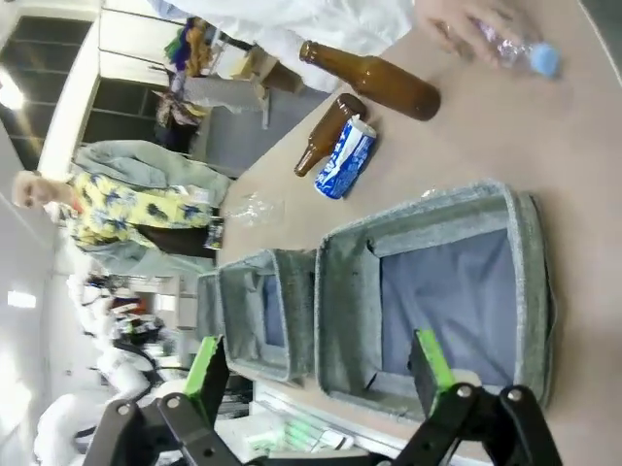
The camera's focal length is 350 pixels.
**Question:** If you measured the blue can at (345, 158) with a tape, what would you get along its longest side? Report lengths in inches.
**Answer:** 5.2 in.

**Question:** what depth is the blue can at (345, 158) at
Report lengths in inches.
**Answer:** 20.6 in.

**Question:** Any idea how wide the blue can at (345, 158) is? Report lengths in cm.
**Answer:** 5.3 cm.

